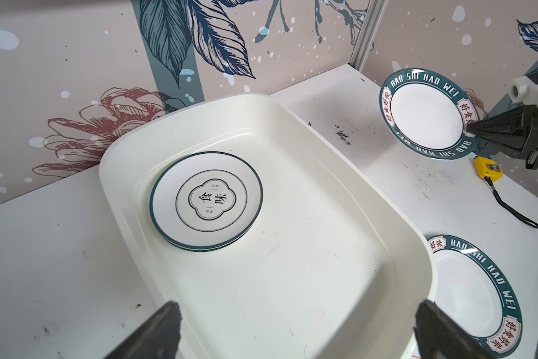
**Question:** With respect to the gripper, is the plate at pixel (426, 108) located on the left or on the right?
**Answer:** right

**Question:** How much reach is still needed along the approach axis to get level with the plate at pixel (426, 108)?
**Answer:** around 38.1 centimeters

